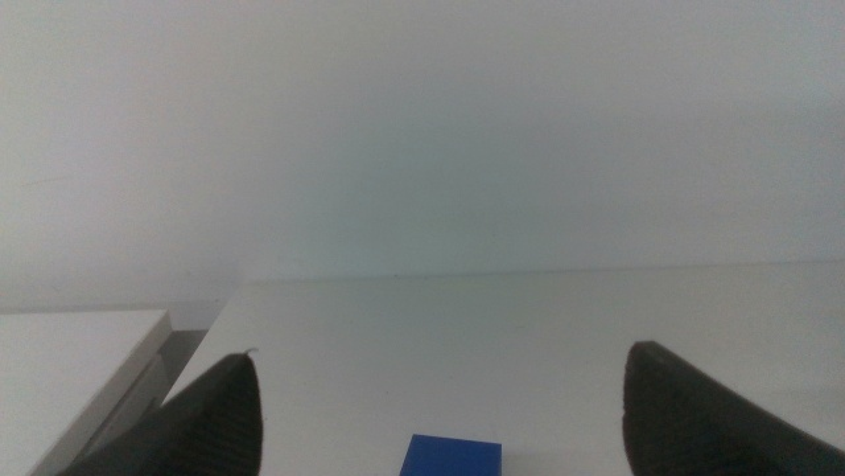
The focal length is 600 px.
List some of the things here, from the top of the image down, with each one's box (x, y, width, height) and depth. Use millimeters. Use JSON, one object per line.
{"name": "white cabinet", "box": [170, 262, 675, 214], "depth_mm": 481}
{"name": "white cabinet", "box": [0, 311, 172, 165], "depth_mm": 498}

